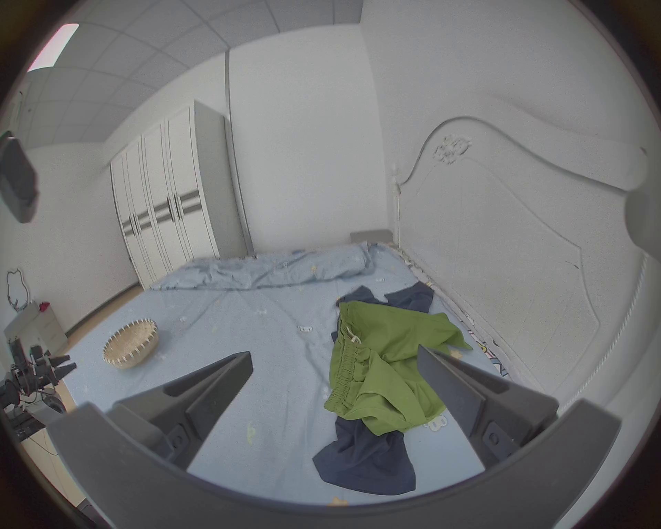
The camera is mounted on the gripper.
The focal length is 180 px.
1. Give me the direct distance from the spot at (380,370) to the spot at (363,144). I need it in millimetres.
Close to 1864 mm.
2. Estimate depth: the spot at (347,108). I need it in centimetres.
That's 139.2 cm.
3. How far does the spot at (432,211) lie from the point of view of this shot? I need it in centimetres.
That's 70.3 cm.
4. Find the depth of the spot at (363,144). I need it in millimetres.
Looks like 1528 mm.
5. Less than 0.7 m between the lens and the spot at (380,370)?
Yes
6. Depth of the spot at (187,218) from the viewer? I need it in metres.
Close to 1.347 m.
